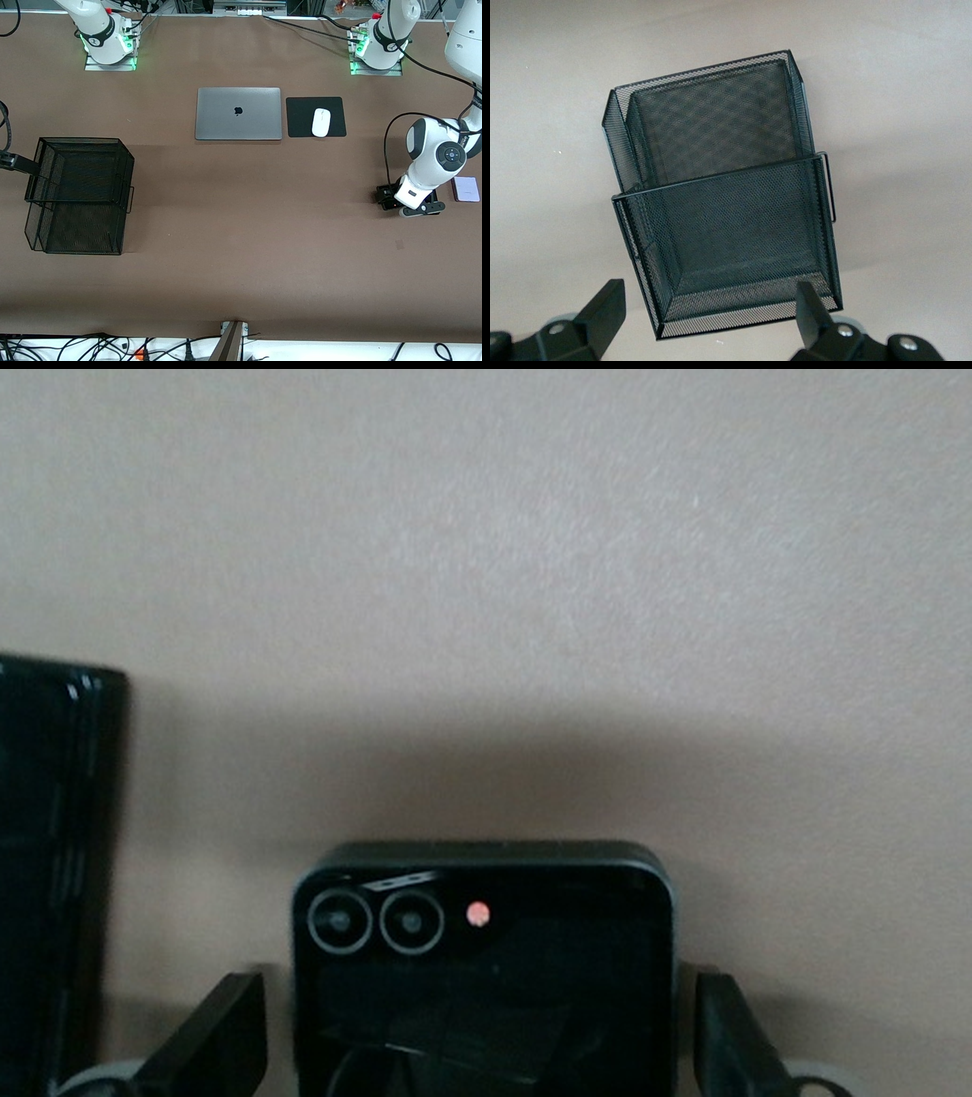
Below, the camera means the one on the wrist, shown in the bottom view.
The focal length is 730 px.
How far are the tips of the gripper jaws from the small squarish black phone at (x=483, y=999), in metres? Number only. 0.034
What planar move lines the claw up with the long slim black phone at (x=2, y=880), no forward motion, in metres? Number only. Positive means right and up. -0.090, 0.033
